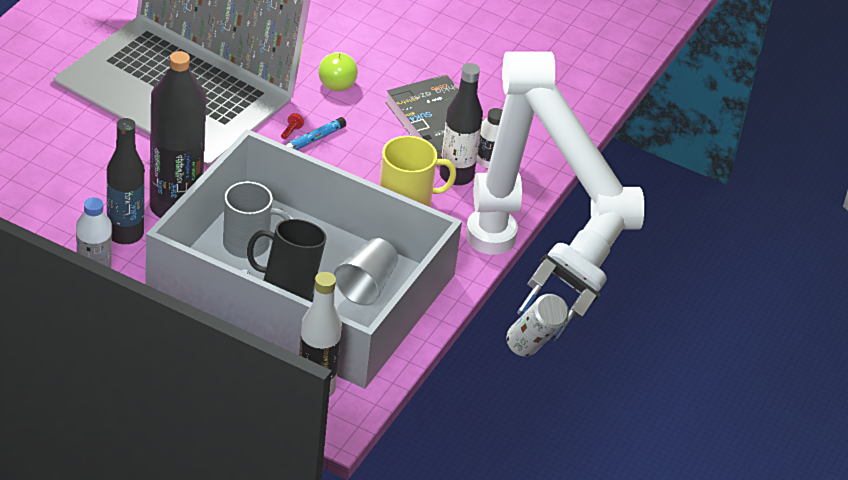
What distance separates the can at (537, 325) from the camera?
(A) 6.77 meters
(B) 0.87 meters
(C) 3.41 meters
(D) 1.72 meters
Answer:
C
Guess how far the cup at (366, 272) is from the lens.
(A) 3.69 meters
(B) 15.39 meters
(C) 31.42 meters
(D) 7.54 meters
Answer:
A
Distance of the bottle at (176, 134) from the lens?
(A) 7.13 meters
(B) 1.94 meters
(C) 13.65 meters
(D) 3.72 meters
Answer:
D
